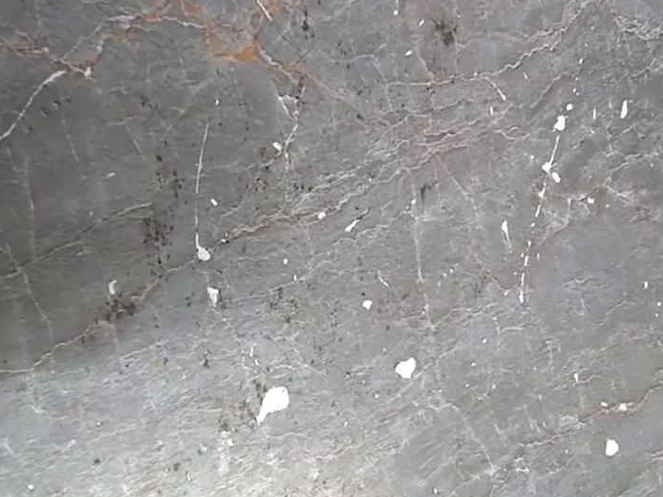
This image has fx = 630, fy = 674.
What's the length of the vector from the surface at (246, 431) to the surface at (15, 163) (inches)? Approx. 3.9 inches
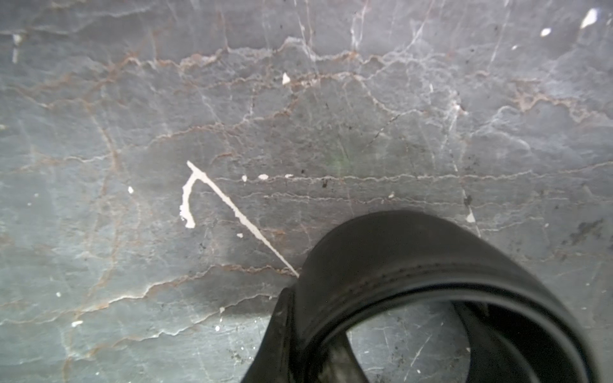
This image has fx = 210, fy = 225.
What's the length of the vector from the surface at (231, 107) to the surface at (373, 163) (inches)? Approx. 2.1 inches
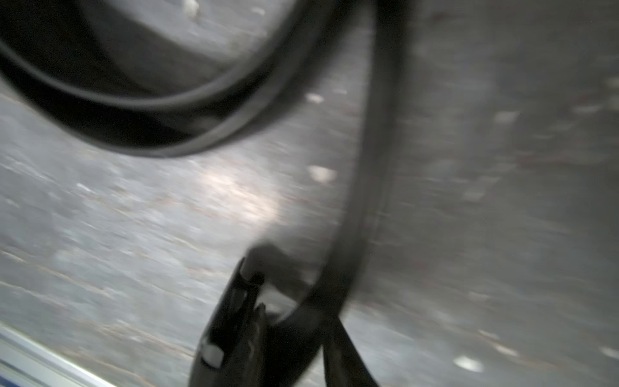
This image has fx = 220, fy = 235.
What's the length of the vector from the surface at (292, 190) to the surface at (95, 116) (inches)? Approx. 3.5 inches
